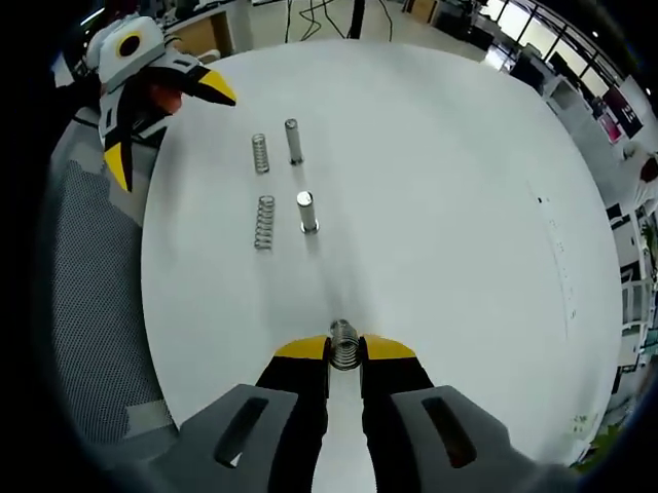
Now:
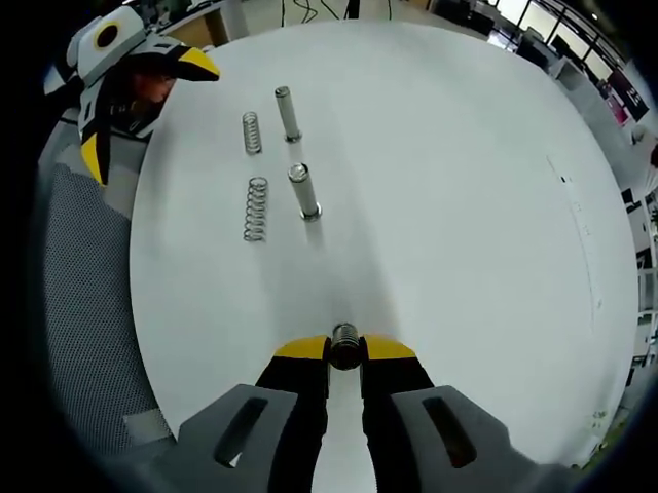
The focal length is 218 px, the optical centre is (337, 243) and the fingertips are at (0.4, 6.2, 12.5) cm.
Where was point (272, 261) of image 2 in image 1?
[276, 268]
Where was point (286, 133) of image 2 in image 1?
[290, 156]
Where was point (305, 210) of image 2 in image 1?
[306, 225]
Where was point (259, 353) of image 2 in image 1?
[259, 354]
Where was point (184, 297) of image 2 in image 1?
[195, 295]
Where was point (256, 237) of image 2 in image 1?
[264, 246]
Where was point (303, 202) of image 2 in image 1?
[305, 219]
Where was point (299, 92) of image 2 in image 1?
[302, 116]
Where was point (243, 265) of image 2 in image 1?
[248, 271]
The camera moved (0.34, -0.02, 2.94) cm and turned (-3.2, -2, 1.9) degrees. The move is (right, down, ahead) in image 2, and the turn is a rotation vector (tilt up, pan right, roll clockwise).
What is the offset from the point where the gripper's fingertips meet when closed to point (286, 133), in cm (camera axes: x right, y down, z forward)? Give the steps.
Match in image 1: (290, 156)
Lens distortion: too large to triangulate
Estimated depth ≈ 17.9 cm
Right of the camera ≈ -4.7 cm
Down from the camera ≈ -10.2 cm
Offset = (right, down, depth) - fingertips = (-4.7, -10.2, 17.9) - (0.4, 6.2, 12.5) = (-5.1, -16.4, 5.4) cm
Between the fingers? no
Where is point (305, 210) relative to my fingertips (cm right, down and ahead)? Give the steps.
Match in image 1: (306, 225)
Lens distortion: small
Corrected for the turn = (306, 225) rotated by (3.2, 2, -1.9) degrees = (313, 214)
Disparity in x = 313 - 305 = 8 px, too small to triangulate
Estimated depth ≈ 15.4 cm
Right of the camera = (x - centre x) × depth / focal length = (305 - 337) × 15.4 / 218 = -2.3 cm
Down from the camera = (y - centre y) × depth / focal length = (210 - 243) × 15.4 / 218 = -2.3 cm
Offset = (right, down, depth) - fingertips = (-2.3, -2.3, 15.4) - (0.4, 6.2, 12.5) = (-2.7, -8.5, 2.9) cm
Between the fingers? no
